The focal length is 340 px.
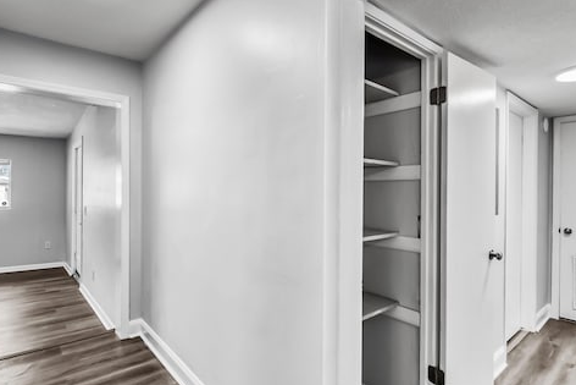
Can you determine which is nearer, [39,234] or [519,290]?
[519,290]

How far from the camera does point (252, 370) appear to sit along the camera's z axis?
160 centimetres

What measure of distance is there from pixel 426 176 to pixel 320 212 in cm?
86

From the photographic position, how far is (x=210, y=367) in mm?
1949

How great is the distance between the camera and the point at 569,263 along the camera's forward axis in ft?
11.4

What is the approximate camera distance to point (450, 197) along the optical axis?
1.75m

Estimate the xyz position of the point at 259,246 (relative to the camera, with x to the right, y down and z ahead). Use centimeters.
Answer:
(-13, 25, 157)

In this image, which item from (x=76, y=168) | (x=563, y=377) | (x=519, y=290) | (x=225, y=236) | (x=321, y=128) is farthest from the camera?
(x=76, y=168)

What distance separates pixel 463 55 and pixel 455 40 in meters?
0.26

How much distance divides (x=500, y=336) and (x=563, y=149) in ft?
7.43

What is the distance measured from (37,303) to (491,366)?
185 inches

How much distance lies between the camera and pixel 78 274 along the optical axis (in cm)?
506

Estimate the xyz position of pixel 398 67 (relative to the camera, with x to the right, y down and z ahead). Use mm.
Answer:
(662, -737, 2055)

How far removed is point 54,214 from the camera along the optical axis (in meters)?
6.34

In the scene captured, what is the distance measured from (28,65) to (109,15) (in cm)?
82

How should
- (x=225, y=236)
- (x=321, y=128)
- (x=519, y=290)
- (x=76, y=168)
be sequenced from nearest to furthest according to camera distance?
(x=321, y=128)
(x=225, y=236)
(x=519, y=290)
(x=76, y=168)

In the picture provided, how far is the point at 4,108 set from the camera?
4294 mm

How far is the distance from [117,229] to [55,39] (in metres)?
1.52

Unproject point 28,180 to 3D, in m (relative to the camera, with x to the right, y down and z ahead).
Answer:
(-4.54, -0.20, 6.12)

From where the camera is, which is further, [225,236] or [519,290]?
[519,290]

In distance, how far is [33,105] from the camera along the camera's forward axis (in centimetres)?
421

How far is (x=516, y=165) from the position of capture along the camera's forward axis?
312 centimetres

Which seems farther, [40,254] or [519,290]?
[40,254]
